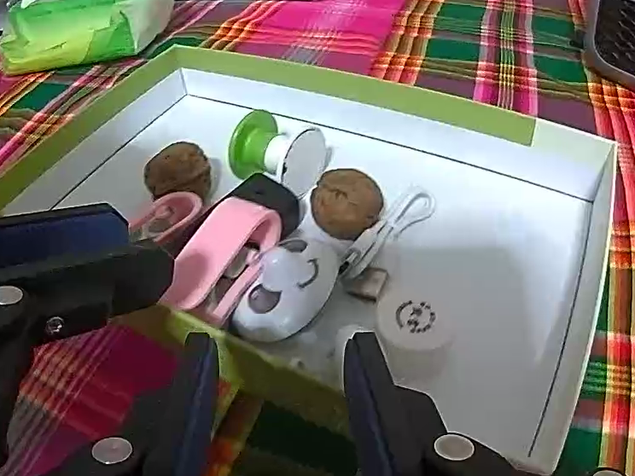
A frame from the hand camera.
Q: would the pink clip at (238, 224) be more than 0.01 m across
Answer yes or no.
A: yes
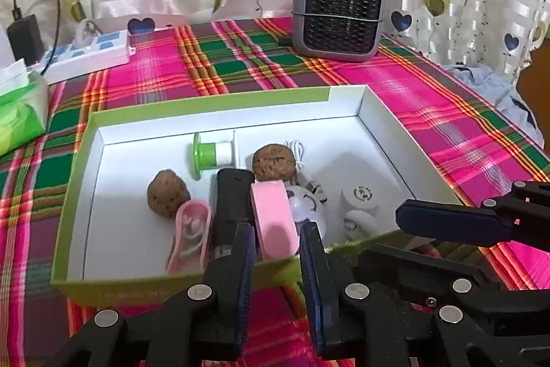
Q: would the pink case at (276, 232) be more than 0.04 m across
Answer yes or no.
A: no
